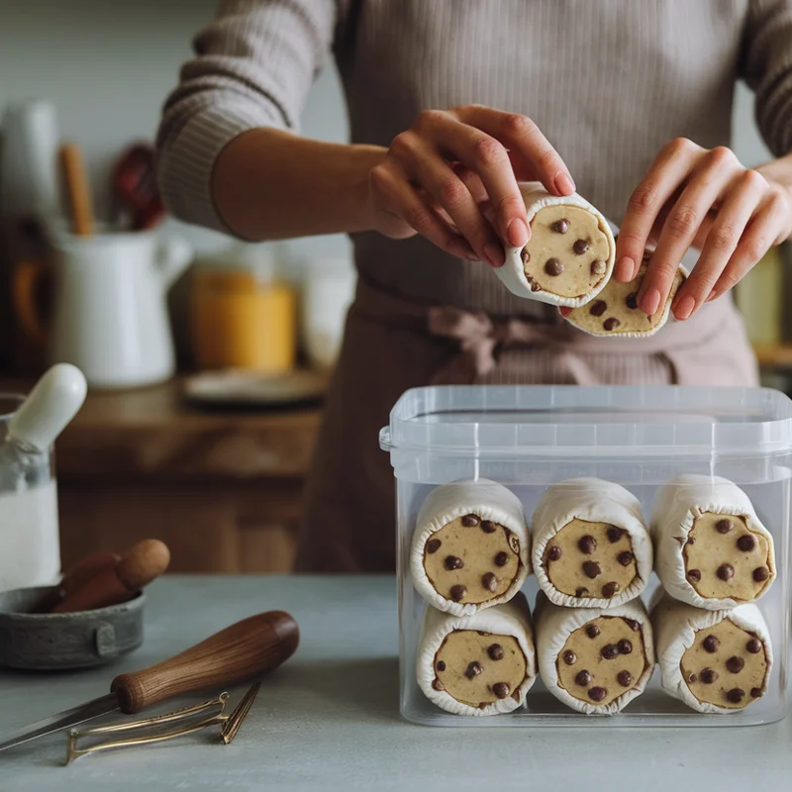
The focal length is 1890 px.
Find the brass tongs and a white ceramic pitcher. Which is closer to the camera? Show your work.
Brass tongs: pixel (166, 720), depth ≈ 105.0 cm
White ceramic pitcher: pixel (111, 305), depth ≈ 216.3 cm
Depths: 105.0 < 216.3
Closer to the camera: brass tongs
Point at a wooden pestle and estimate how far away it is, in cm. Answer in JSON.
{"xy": [119, 578], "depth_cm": 115.3}
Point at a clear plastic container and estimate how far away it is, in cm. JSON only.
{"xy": [616, 453], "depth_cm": 106.3}
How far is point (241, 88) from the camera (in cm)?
136.5
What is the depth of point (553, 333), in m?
1.442
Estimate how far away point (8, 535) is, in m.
1.165
